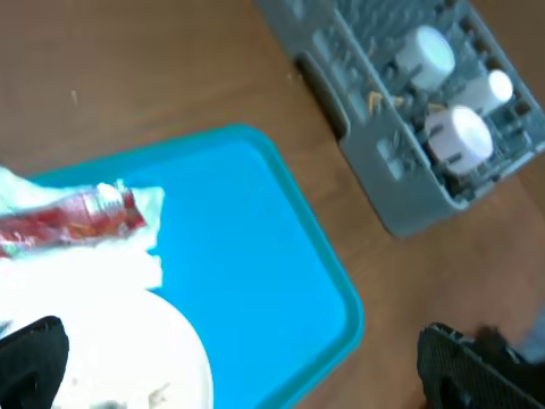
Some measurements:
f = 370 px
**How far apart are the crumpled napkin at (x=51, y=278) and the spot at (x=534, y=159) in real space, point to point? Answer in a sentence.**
It comes to 95.6 centimeters.

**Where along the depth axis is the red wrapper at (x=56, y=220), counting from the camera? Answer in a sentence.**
The red wrapper at (x=56, y=220) sits about 30.0 centimeters away.

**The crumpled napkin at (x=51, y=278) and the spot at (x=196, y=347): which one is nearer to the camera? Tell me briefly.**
The crumpled napkin at (x=51, y=278), by the look of it.

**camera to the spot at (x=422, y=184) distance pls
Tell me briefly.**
Around 51.0 centimeters.

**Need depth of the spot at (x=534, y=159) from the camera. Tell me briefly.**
About 85.1 centimeters.

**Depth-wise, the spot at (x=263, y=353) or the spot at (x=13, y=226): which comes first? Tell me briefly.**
The spot at (x=13, y=226), I think.

